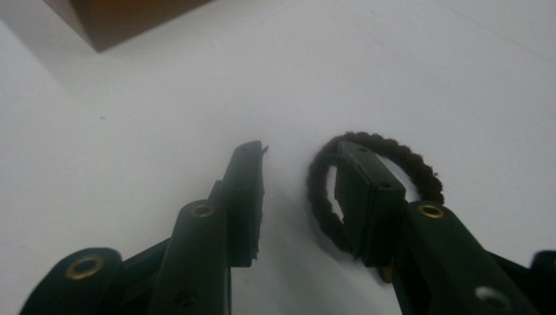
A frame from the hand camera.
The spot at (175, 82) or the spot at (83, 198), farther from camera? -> The spot at (175, 82) is more distant.
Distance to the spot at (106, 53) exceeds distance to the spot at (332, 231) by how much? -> Around 35 mm deeper.
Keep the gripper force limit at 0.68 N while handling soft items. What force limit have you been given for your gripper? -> 0.68 N
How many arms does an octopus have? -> An octopus has eight arms.
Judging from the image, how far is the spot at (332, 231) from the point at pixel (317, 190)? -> About 20 mm, straight-line.
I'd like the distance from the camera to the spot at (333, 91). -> The depth is 165 mm.
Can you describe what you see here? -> A dark two-jawed gripper is over a pale surface, with a dark brown braided-looking ring by its right jaw and part of a brown box-like object at the top left.
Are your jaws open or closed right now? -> They are open, with a clear gap between them.
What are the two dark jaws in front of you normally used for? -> They are used for gripping and holding objects.
